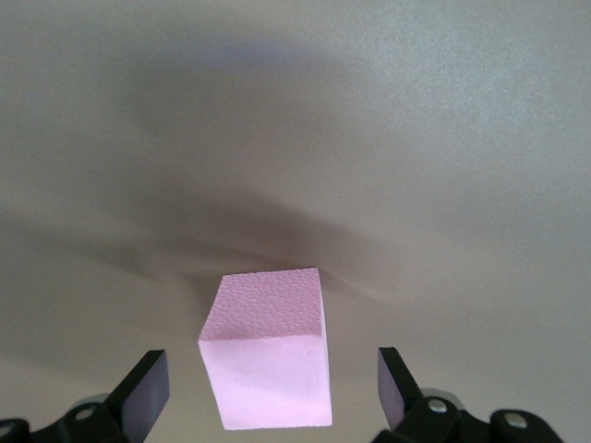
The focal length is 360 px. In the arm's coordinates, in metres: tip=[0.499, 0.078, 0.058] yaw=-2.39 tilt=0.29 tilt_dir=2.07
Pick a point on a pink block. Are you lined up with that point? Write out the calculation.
Pink block: pixel (268, 364)
Going straight down, the gripper lands at: (274, 352)
Offset right in the picture ≈ -0.003 m
Offset up in the picture ≈ -0.006 m
Picture right, in the arm's axes = (cos(yaw), sin(yaw)) = (cos(-2.39), sin(-2.39)) = (-0.731, -0.683)
Picture up, in the arm's axes = (-sin(yaw), cos(yaw)) = (0.683, -0.731)
Move = offset right · picture right + offset up · picture up = -0.003 · (-0.731, -0.683) + (-0.006) · (0.683, -0.731) = (-0.002, 0.006) m
Target = tip + move = (0.499, 0.078) + (-0.002, 0.006) = (0.497, 0.084) m
Length of the move = √((-0.002)² + 0.006²) = 0.006 m
Lined up (within 0.02 m)? 0.006 < 0.02, so yes
